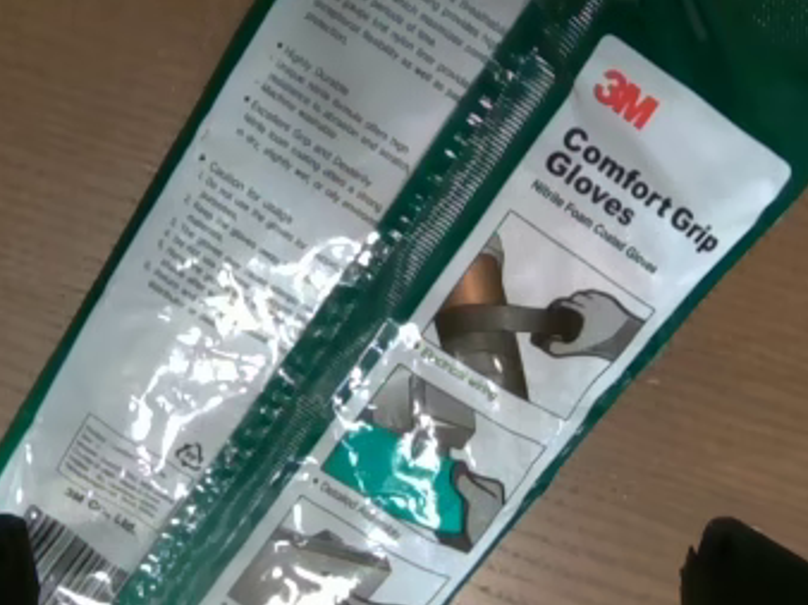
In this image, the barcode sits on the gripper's left.
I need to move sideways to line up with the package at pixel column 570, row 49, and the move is 5 cm to the right.
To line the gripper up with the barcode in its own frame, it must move 10 cm down.
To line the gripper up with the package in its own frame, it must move 4 cm up.
